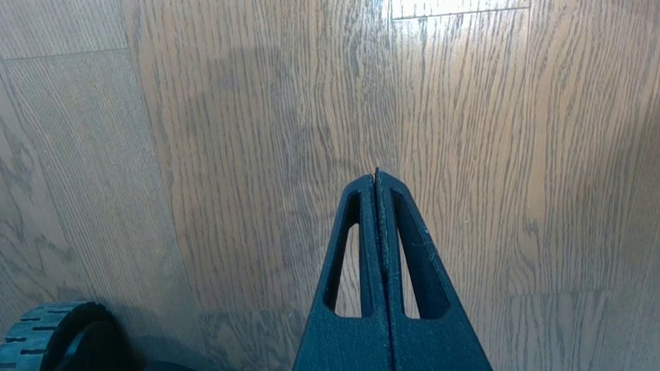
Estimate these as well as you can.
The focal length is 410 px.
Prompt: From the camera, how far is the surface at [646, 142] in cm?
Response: 40.8 cm

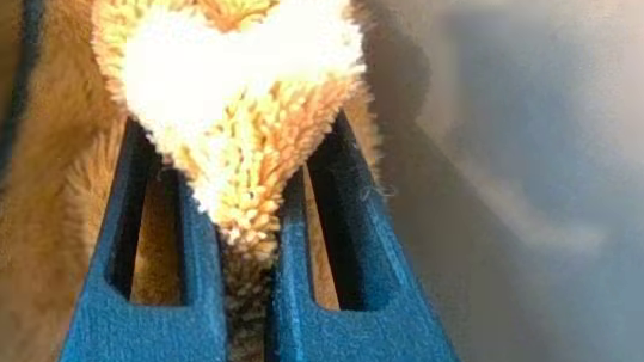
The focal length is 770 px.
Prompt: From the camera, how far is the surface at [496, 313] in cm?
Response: 15.0 cm

